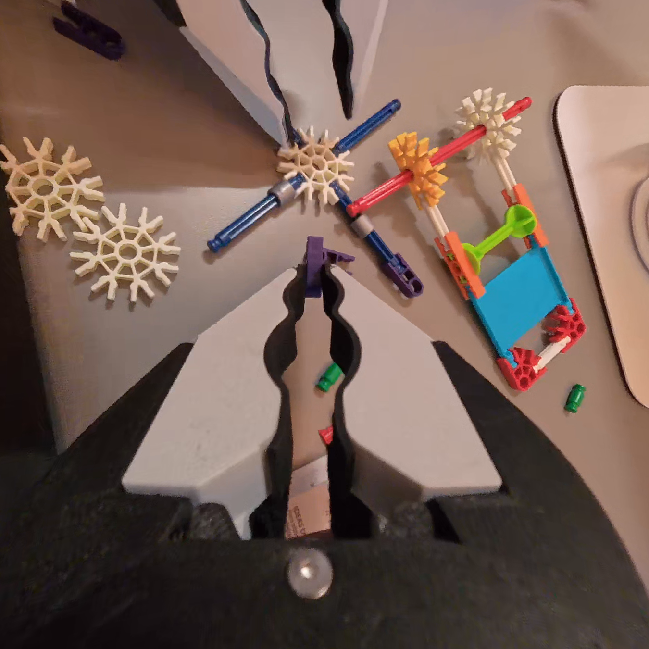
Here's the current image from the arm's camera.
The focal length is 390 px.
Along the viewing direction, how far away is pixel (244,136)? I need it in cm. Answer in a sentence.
From where the picture was taken, pixel (244,136) is about 17.2 cm away.
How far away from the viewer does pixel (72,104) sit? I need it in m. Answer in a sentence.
The range from the camera to pixel (72,104) is 0.144 m.
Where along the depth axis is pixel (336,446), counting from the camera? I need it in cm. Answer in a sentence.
The estimated depth of pixel (336,446) from the camera is 17.2 cm.
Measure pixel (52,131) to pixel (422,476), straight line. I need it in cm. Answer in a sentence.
The direct distance between pixel (52,131) and pixel (422,476) works out to 17.3 cm.
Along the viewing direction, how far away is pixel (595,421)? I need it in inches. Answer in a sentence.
Seen from the camera, pixel (595,421) lies at a depth of 9.8 in.
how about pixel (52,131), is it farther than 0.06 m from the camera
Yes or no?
yes
